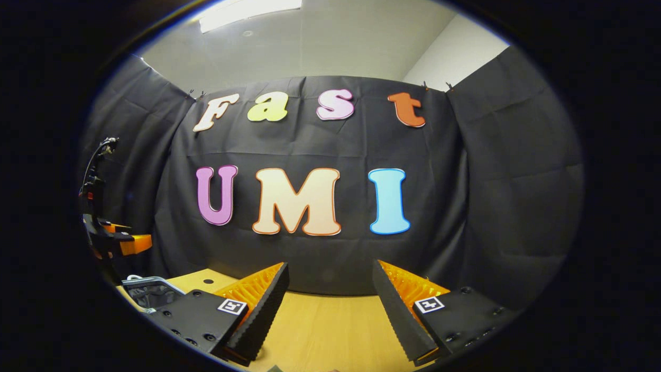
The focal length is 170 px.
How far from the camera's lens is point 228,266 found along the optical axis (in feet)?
2.066

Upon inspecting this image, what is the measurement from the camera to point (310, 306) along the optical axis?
1.719 ft

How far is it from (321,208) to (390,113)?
64.0cm

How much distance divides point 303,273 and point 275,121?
825 mm

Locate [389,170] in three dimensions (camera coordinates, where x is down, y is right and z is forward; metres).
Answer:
(-0.079, 0.258, 0.707)

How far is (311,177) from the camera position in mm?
708

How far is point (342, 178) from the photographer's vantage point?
2.338 ft

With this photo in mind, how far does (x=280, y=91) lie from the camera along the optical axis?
0.820m

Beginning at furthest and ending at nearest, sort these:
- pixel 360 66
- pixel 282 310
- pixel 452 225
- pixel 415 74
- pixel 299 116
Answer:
1. pixel 360 66
2. pixel 415 74
3. pixel 299 116
4. pixel 452 225
5. pixel 282 310

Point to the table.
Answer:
(332, 323)

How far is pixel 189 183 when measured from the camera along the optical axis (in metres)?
0.671

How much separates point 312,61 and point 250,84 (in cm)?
121.2

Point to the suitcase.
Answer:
(146, 291)

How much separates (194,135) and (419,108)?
1335mm

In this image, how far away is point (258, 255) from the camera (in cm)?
63.5

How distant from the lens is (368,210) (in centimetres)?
67.8

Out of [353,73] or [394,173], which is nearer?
[394,173]

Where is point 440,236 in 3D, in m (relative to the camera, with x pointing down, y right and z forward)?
(0.262, 0.512, 0.633)

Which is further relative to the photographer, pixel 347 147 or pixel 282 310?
pixel 347 147
